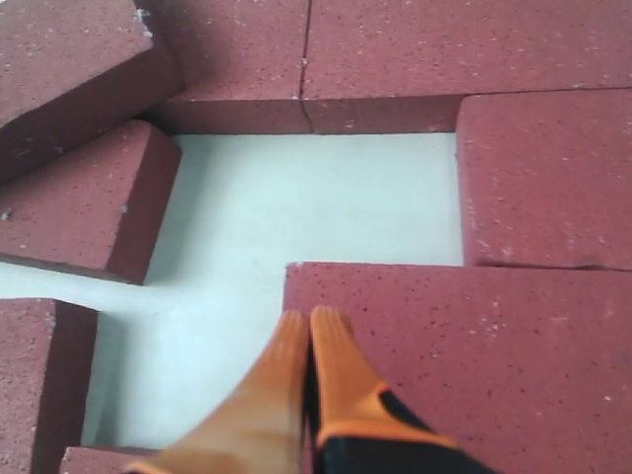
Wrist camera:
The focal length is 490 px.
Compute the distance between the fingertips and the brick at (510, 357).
0.184 m

